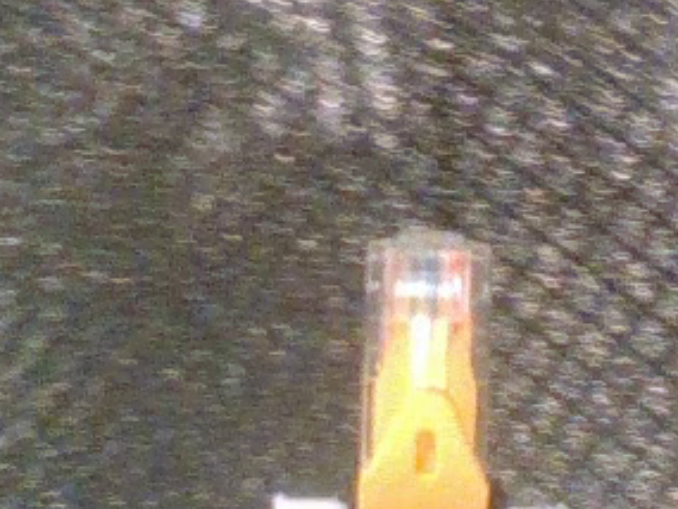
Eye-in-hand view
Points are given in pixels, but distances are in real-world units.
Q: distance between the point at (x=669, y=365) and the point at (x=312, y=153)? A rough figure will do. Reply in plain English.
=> Around 9 centimetres, point to point.
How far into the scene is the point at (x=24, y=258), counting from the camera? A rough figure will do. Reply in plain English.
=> 34 centimetres from the camera.
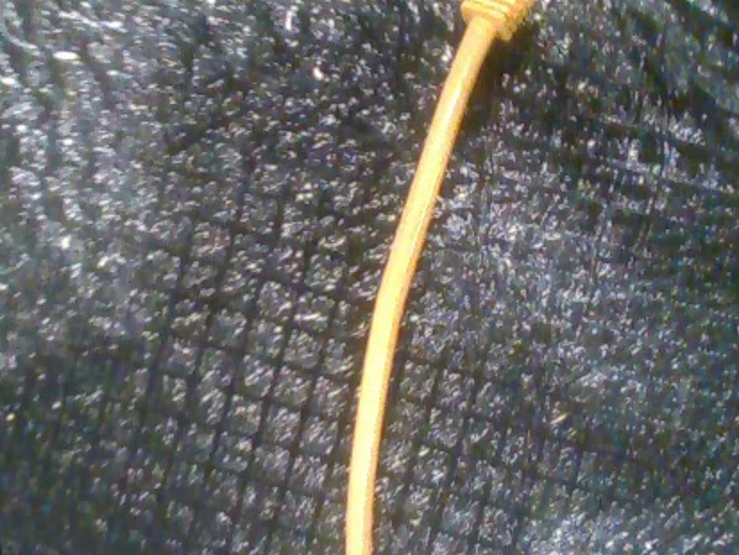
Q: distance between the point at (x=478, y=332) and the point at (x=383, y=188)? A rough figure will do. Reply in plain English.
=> Around 4 centimetres, point to point.
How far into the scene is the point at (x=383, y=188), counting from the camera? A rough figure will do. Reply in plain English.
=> 25 centimetres from the camera.
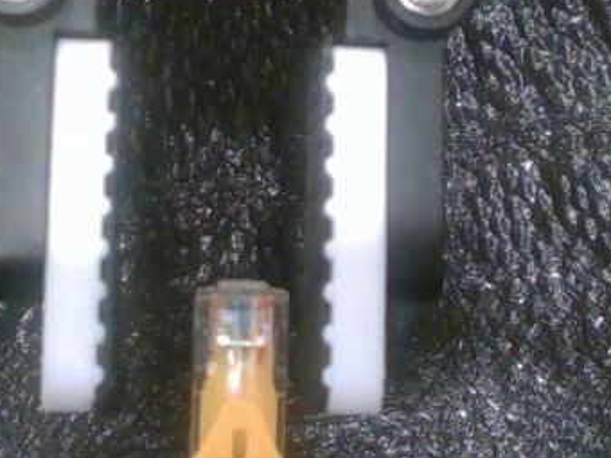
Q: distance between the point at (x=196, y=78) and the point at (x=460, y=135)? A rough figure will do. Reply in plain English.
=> Around 11 centimetres, point to point.
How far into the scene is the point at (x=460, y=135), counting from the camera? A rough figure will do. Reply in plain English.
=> 44 centimetres from the camera.
